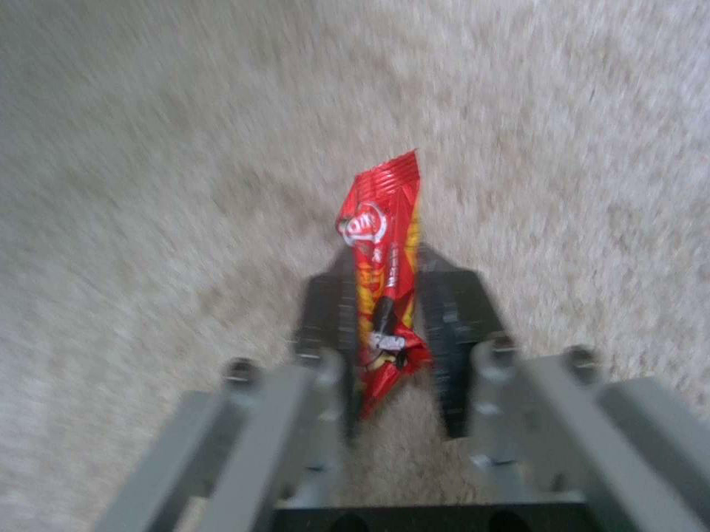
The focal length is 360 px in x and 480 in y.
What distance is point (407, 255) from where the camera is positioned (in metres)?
0.124

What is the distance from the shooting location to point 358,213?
127mm

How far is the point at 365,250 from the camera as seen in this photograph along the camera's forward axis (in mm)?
124
